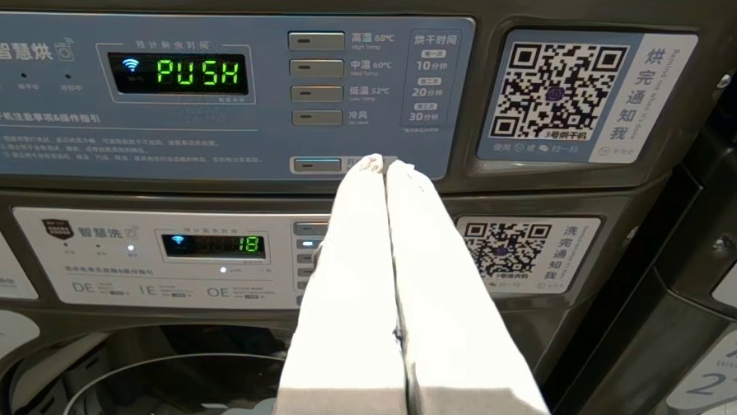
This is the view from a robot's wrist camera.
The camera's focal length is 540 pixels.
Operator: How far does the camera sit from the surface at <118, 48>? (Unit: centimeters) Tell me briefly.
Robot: That's 26.1 centimetres.
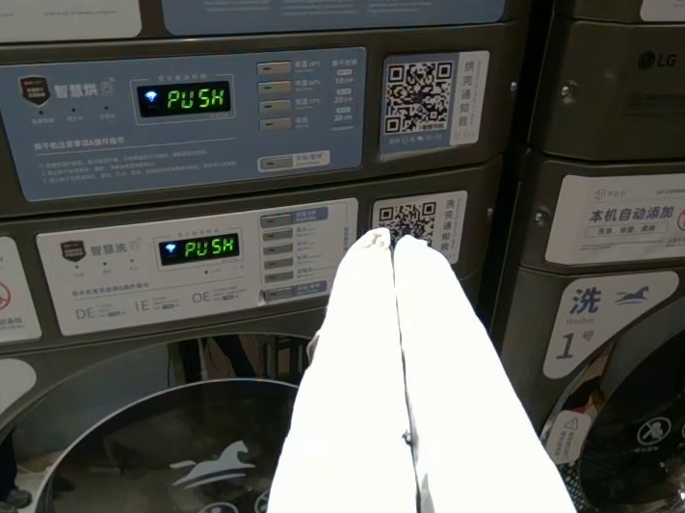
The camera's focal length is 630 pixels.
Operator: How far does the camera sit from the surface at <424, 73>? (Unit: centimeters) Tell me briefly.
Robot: That's 55.6 centimetres.
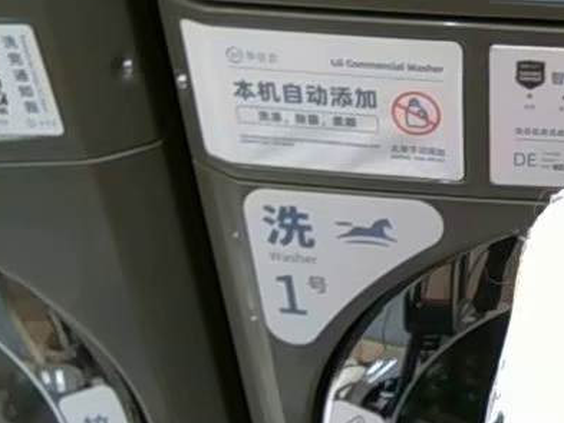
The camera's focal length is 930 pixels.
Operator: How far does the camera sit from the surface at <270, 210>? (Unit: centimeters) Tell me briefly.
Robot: That's 71.0 centimetres.
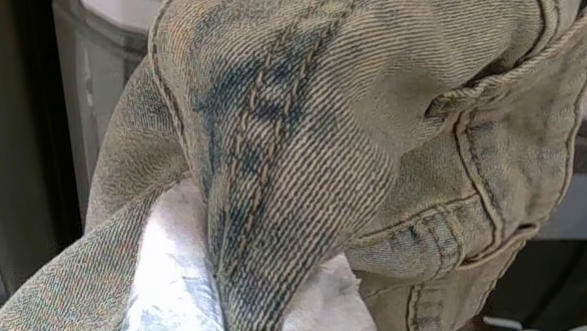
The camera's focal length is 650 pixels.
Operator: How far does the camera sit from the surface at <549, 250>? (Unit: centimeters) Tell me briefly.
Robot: That's 40.0 centimetres.
